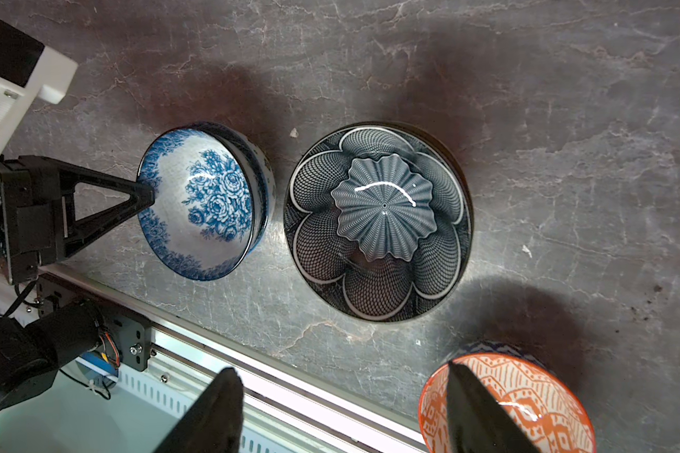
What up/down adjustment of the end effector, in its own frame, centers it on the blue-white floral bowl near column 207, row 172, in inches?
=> down: 1.6 in
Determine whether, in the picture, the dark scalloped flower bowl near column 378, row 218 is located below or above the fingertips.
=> above
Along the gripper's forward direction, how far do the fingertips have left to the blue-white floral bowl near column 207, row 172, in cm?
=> 21.9 cm
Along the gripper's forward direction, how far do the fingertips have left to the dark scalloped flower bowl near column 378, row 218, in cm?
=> 15.5 cm
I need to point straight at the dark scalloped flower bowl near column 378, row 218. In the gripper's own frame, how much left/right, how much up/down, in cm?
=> right: 2.7 cm, then down: 4.4 cm
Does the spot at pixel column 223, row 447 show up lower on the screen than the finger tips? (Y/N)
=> Y
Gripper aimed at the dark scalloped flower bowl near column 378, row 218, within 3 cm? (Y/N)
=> N
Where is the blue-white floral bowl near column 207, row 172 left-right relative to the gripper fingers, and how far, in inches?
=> left: 4.7 in
